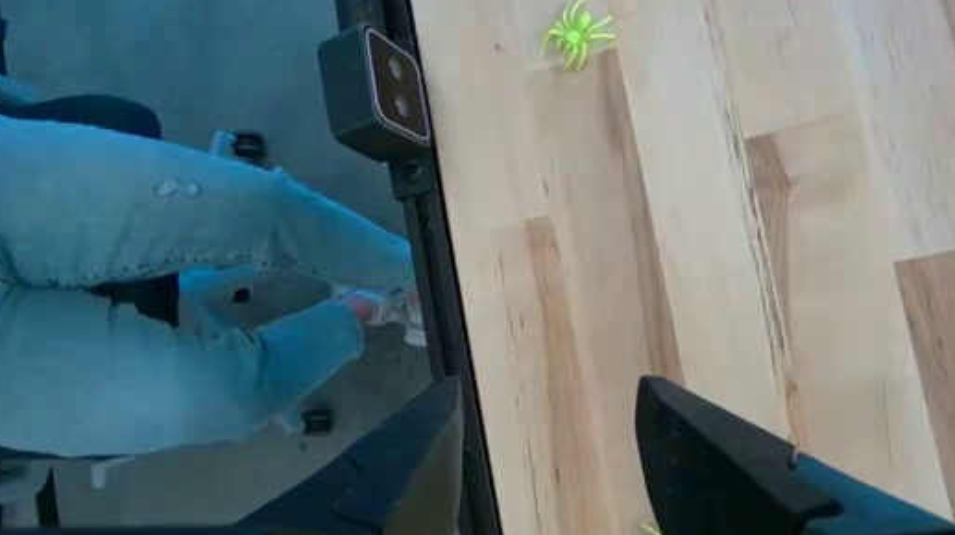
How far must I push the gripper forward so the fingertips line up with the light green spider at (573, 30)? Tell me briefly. Still 210 millimeters.
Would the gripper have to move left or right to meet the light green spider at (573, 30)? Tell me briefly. For the light green spider at (573, 30), it's right.
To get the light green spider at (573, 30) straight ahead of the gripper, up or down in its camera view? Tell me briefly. Up in the wrist-cam view.
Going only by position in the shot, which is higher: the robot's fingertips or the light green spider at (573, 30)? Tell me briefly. The light green spider at (573, 30) is higher in the shot.
